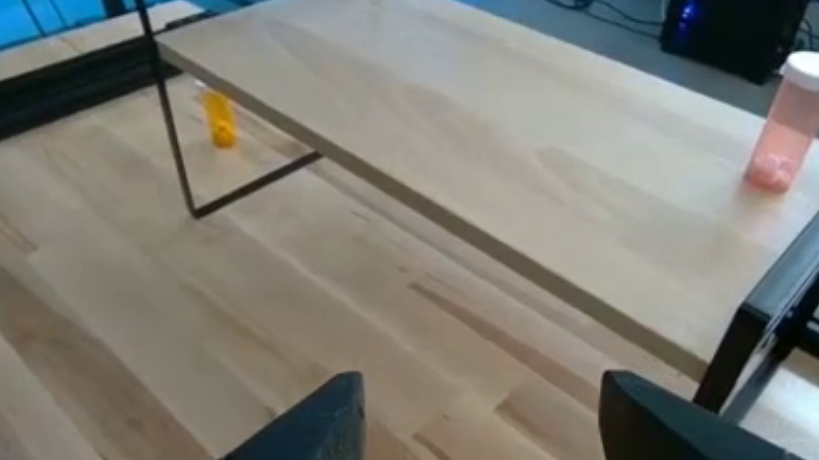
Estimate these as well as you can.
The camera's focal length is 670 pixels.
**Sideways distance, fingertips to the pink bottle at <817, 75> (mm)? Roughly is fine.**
Right: 159 mm

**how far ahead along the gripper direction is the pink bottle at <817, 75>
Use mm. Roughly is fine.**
210 mm

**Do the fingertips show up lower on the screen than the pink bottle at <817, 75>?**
Yes

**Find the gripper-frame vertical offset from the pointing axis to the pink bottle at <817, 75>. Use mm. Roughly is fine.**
Up: 38 mm

